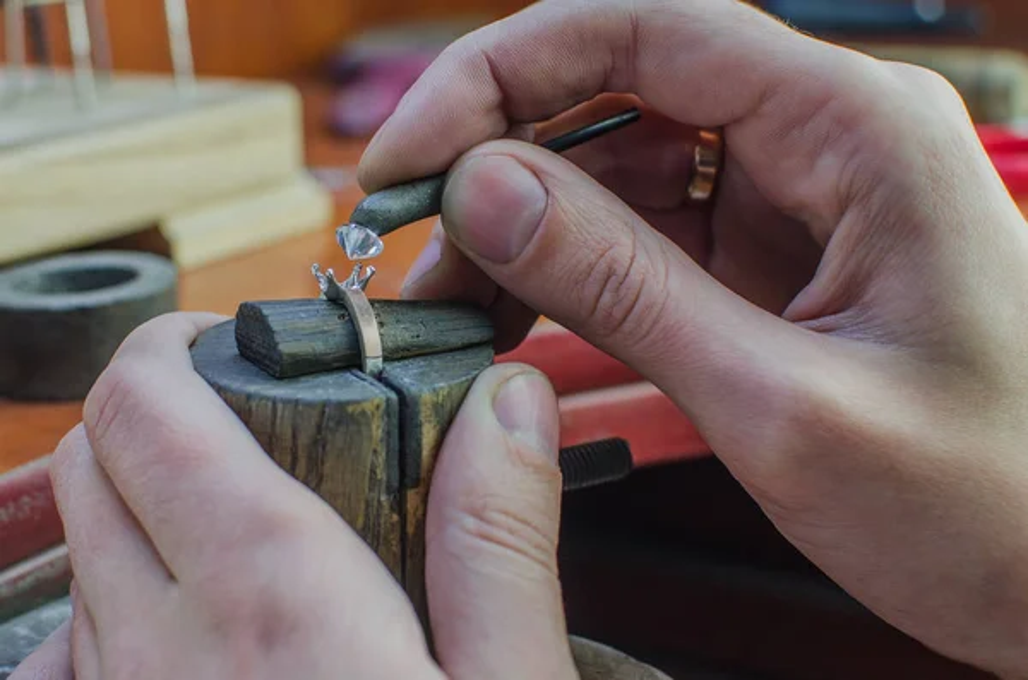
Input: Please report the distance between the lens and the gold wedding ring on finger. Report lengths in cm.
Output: 34.2 centimeters
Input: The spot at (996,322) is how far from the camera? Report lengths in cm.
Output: 27.7 centimeters
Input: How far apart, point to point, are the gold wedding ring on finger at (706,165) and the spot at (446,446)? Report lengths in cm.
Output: 10.7 centimeters
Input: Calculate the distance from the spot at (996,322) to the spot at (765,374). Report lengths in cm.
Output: 3.8 centimeters
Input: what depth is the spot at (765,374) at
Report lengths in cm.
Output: 26.9 centimeters
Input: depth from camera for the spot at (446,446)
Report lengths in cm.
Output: 25.8 centimeters
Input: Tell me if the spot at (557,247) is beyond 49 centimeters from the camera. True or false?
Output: False
